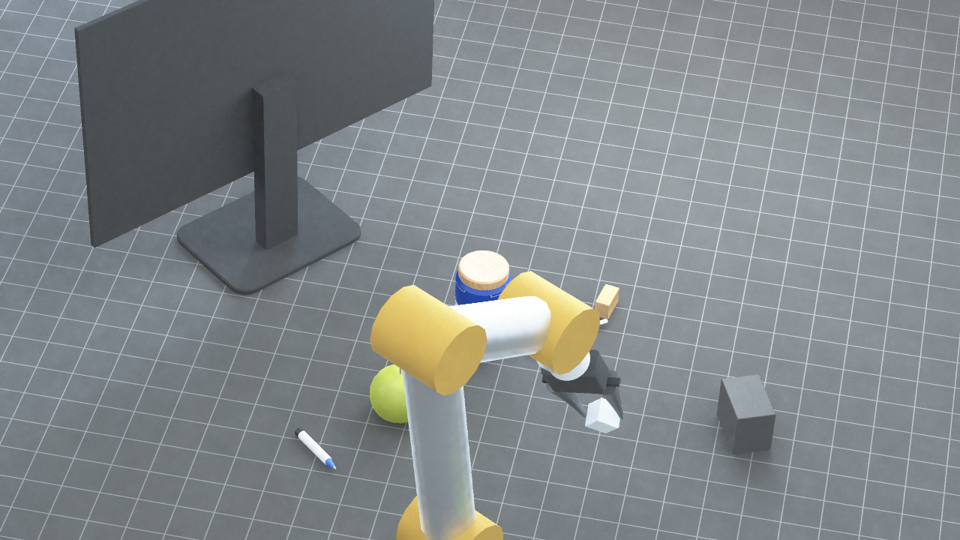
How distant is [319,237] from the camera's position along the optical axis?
149.42 inches

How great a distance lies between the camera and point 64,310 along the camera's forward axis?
367.8 centimetres

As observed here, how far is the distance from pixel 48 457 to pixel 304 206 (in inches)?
22.97

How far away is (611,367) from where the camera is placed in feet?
11.922

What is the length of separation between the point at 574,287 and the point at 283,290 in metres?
0.402

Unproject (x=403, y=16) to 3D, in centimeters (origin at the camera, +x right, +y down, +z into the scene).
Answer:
(-10.5, -34.9, 373.7)

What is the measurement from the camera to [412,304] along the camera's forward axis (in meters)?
2.932

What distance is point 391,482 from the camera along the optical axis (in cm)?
345.8

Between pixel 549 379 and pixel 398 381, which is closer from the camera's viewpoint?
pixel 549 379

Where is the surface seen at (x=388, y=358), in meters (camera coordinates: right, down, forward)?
(-0.099, 0.097, 2.949)

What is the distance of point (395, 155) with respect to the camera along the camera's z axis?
3953 mm

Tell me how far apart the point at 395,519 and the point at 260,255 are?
524mm

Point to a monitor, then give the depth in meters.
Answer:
(236,117), 3.619 meters

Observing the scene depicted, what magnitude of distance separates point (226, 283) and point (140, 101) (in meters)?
0.346

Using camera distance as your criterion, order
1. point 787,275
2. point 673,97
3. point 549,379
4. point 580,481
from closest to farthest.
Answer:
1. point 549,379
2. point 580,481
3. point 787,275
4. point 673,97

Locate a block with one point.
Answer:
[607, 301]

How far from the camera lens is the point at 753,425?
3489 millimetres

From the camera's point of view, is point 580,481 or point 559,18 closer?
point 580,481

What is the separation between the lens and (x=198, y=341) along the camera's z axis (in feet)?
11.946
